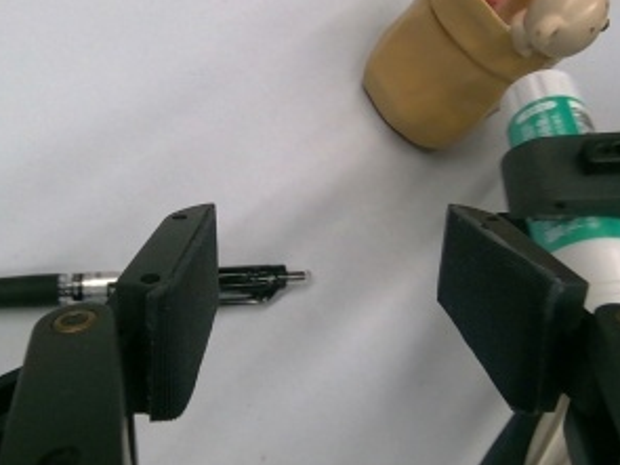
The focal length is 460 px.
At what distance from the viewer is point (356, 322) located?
20.4cm

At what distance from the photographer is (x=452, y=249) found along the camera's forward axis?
0.309 feet

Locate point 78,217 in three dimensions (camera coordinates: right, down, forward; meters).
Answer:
(-0.091, -0.006, 0.178)

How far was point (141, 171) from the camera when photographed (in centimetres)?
19.2

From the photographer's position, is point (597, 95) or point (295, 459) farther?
point (597, 95)

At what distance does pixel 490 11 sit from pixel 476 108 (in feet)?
0.146

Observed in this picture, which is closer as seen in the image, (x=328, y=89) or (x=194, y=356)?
(x=194, y=356)

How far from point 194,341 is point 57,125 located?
14.7 centimetres

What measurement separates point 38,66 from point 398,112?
16.3cm

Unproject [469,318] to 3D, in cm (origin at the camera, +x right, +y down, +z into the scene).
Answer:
(3.1, 1.7, 8.9)

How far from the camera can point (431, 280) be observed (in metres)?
0.224

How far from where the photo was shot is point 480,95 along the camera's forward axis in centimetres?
20.3

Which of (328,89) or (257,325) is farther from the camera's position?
(328,89)

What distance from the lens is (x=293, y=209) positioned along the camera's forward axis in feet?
0.689

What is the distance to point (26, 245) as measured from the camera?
0.169 m

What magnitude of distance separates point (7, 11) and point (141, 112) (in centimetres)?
7.0

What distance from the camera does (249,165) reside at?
209 millimetres

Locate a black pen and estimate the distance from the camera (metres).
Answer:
[13, 291], 0.156 metres
